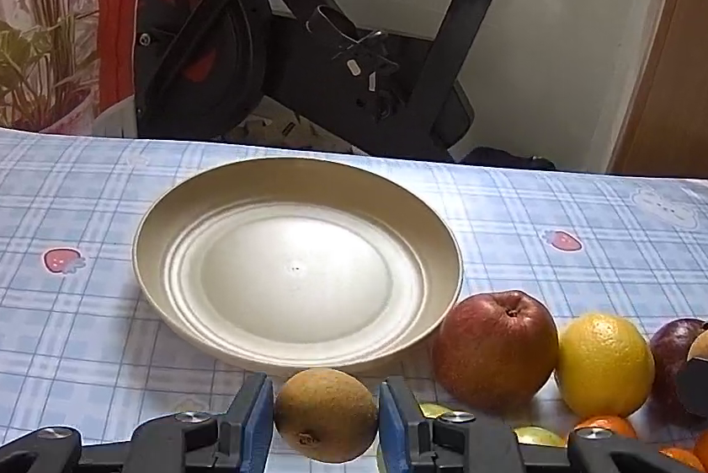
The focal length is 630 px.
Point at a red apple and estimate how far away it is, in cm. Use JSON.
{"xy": [496, 350], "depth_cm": 29.0}
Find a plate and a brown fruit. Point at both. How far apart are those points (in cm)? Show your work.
Plate: at (148, 251), depth ≈ 36.4 cm
Brown fruit: at (327, 413), depth ≈ 14.8 cm
Offset in the image plane ≈ 11.0 cm
Depth offset = 36.4 - 14.8 = 21.6 cm
Straight-line distance = √(offset in the image plane² + depth offset²) = √(11.0² + 21.6²) = 24.2 cm
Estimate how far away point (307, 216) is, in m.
0.43
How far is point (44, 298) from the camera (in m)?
0.35
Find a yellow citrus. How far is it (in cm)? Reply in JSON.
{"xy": [605, 365], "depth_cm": 28.5}
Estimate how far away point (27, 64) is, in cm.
90.9
